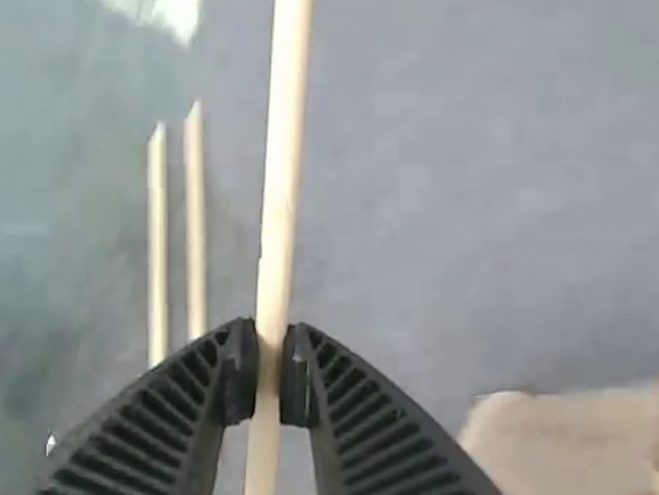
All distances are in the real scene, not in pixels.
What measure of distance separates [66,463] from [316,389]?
0.04 m

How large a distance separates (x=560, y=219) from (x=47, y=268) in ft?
0.86

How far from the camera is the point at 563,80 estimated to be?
36.6cm

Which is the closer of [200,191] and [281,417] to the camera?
[281,417]

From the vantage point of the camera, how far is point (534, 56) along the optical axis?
0.37 meters

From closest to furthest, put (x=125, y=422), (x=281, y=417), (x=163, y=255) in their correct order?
(x=125, y=422)
(x=281, y=417)
(x=163, y=255)

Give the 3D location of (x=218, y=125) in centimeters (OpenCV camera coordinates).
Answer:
(-5.8, -6.4, 34.1)

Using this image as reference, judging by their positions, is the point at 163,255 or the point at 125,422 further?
the point at 163,255

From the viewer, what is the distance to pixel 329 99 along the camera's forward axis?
35.1cm

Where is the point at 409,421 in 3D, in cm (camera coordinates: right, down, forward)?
(1.2, 2.7, 10.1)

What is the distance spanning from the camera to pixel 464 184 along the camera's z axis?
1.139ft

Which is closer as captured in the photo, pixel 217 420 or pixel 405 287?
pixel 217 420

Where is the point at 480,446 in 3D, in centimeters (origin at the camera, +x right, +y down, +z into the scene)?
(7.0, 9.2, 30.7)

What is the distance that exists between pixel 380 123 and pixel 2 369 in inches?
8.75

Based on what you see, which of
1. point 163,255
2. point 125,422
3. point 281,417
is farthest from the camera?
point 163,255

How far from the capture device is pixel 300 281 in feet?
1.08

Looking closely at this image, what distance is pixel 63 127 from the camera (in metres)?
0.33

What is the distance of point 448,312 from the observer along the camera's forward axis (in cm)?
33.1

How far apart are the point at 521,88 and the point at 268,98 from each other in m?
0.14

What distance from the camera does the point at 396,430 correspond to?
10.0 cm

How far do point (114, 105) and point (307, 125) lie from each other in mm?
101

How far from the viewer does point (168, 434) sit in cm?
9.9

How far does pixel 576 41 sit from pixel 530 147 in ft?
0.23
